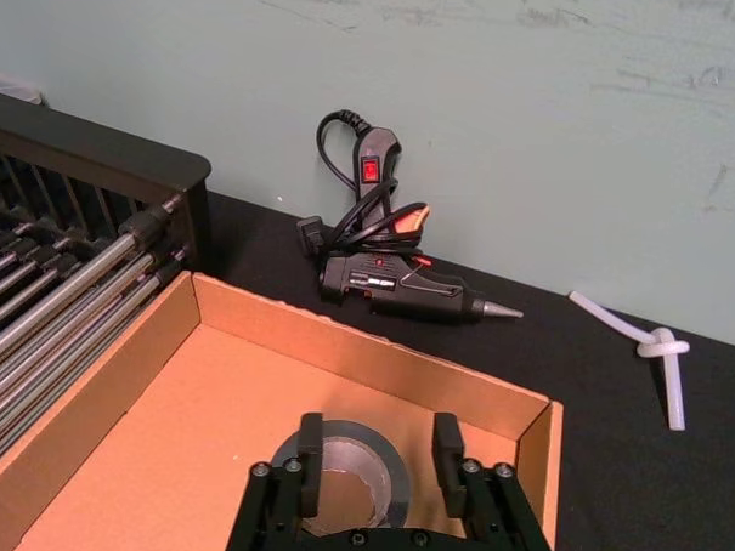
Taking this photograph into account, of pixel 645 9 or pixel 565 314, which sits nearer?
pixel 645 9

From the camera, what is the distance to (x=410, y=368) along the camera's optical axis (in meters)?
0.24

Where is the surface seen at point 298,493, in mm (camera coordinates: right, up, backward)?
(-22, -68, -147)

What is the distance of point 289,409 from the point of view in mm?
244

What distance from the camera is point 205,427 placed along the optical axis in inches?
9.13

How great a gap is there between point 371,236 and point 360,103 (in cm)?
8.1

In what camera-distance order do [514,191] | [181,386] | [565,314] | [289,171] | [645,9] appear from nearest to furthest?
[645,9]
[181,386]
[514,191]
[565,314]
[289,171]

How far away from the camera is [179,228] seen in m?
0.24

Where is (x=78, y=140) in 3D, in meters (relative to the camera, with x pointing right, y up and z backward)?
(-0.154, 0.072, -0.253)

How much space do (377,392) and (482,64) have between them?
18.1 centimetres

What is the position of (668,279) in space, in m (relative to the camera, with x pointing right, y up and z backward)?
(0.185, -0.003, -0.293)

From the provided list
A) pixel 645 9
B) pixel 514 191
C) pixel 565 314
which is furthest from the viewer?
pixel 565 314

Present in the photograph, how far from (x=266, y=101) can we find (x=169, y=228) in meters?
0.12

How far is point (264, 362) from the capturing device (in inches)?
10.39

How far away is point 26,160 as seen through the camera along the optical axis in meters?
0.26

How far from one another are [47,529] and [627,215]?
32.5cm

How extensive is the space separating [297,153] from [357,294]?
10.9 cm

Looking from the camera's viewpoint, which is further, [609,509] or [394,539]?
[609,509]

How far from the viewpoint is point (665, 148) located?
0.25m

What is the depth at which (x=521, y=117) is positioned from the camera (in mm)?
260

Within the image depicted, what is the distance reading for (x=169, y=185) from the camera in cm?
23.2

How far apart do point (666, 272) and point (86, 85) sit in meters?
0.42
